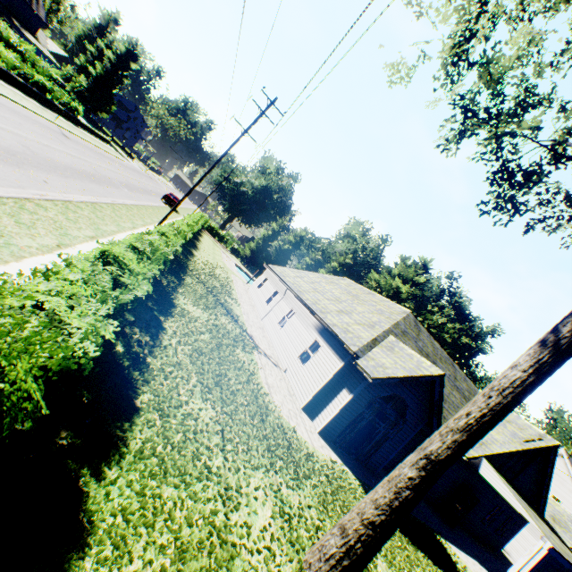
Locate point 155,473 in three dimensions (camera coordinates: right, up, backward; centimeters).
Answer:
(-207, -297, -453)

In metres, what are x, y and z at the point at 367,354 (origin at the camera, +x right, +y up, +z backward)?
(3.68, -3.08, -12.87)

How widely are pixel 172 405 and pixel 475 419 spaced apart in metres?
5.93

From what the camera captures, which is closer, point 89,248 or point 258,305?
point 89,248

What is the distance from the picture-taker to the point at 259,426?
829 centimetres

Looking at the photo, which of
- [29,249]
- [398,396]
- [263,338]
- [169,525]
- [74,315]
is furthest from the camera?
[263,338]

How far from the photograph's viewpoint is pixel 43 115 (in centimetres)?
2145

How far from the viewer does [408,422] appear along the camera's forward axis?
1288 cm

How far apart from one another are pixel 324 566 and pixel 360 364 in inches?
290

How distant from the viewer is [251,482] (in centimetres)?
622

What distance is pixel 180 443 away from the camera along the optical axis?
5.46 m

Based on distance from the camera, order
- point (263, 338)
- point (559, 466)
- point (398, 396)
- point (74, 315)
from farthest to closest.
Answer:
1. point (559, 466)
2. point (263, 338)
3. point (398, 396)
4. point (74, 315)

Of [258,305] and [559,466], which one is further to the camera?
[559,466]

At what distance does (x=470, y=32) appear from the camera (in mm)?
8570

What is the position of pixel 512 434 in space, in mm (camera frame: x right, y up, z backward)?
(13975, -9179, -17641)

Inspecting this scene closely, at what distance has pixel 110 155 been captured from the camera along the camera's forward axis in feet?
114

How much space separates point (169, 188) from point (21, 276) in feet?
265

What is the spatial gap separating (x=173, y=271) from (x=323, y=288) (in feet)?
39.8

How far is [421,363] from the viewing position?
12.5 metres

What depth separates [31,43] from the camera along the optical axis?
39.2 metres

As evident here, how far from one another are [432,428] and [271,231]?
46.4m

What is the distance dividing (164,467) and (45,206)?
9161 millimetres

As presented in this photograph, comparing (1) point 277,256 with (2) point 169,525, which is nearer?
(2) point 169,525
